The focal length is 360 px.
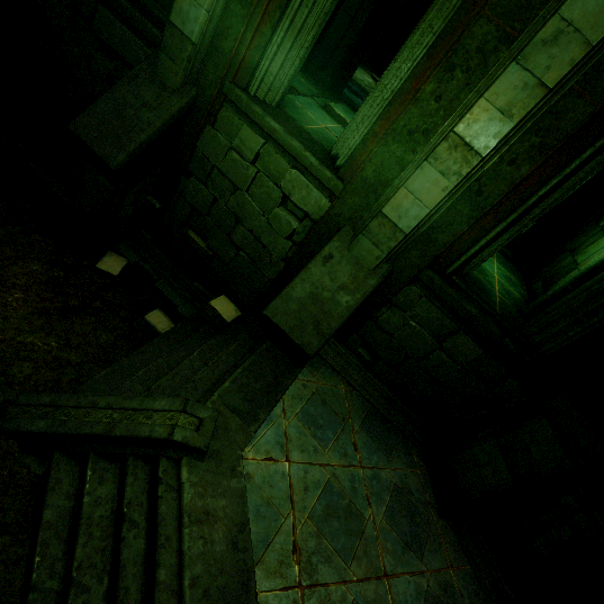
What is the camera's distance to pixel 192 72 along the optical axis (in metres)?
5.19

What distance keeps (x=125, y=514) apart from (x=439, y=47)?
236 inches

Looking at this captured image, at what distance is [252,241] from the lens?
6.11 metres

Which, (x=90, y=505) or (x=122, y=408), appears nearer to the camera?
(x=90, y=505)

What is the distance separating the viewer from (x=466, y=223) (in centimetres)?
452

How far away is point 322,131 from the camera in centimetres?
623

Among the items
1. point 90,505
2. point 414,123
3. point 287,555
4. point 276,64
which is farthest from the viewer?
point 276,64

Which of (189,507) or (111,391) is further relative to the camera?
(111,391)

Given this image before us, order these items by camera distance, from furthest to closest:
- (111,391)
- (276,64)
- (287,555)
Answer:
1. (276,64)
2. (111,391)
3. (287,555)

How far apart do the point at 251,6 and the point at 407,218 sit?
3.45 m

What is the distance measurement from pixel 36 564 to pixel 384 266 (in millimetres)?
4919

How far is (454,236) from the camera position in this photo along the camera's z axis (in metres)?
4.65

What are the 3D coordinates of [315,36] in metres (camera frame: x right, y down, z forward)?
(0.20, -3.82, 4.95)

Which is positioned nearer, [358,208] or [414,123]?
[414,123]

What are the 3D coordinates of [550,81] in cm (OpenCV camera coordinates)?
(250, -222, 344)

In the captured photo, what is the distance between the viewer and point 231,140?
5621 mm

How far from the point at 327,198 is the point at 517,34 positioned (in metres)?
2.81

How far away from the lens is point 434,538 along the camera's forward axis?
16.8 feet

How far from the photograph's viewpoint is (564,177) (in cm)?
415

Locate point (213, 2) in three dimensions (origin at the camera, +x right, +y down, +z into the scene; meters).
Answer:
(-1.18, -3.99, 4.57)

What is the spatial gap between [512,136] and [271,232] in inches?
138

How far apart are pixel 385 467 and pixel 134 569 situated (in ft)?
11.1

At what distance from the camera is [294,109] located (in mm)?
6125
